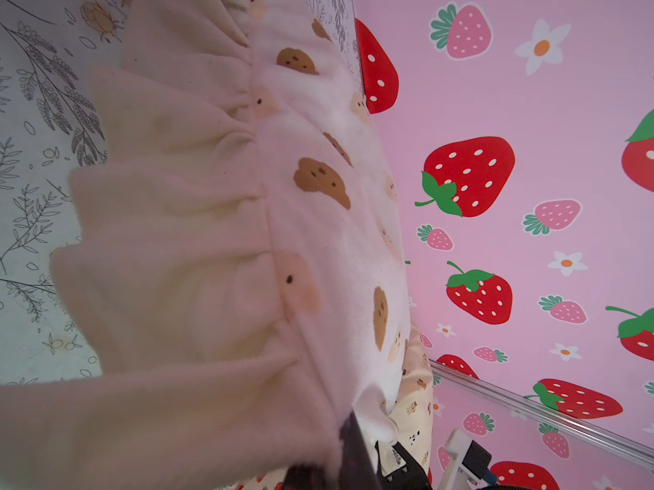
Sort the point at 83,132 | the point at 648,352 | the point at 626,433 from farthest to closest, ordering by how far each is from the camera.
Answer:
1. the point at 626,433
2. the point at 648,352
3. the point at 83,132

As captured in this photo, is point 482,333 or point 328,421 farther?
point 482,333

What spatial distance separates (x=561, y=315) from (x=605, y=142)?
1.242 ft

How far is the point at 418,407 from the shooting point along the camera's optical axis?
60.4 cm

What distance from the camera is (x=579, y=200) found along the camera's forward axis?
478 mm

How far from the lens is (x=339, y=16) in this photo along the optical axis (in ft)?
1.438

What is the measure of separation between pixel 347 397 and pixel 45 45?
0.950 ft

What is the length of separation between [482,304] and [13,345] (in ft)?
2.763

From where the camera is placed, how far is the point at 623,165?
1.374 feet

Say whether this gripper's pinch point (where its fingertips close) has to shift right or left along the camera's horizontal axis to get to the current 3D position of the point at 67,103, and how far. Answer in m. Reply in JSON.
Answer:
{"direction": "left", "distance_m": 0.195}

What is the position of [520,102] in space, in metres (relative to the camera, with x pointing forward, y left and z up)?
(0.449, -0.321, 0.221)

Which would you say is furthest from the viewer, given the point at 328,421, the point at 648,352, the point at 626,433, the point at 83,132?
the point at 626,433

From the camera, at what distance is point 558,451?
74.3 centimetres

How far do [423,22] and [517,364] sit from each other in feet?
2.762

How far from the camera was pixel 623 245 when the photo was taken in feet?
1.561

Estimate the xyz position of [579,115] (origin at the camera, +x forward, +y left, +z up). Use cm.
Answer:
(41.7, -39.2, 18.7)

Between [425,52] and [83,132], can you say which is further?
[425,52]

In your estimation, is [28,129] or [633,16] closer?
[28,129]

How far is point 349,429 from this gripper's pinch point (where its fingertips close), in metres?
0.020

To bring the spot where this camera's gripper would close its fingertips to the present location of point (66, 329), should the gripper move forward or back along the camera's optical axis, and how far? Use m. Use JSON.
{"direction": "forward", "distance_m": 0.135}

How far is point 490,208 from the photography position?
1.893 ft

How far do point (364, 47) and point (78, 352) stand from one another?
1.990ft

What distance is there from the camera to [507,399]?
85.1cm

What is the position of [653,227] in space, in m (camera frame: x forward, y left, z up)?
(0.438, -0.543, 0.028)

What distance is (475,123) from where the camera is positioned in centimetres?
50.4

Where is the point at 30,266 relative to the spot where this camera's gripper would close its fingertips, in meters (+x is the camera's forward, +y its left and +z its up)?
(0.112, 0.220, 0.038)

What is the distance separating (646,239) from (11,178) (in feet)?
2.647
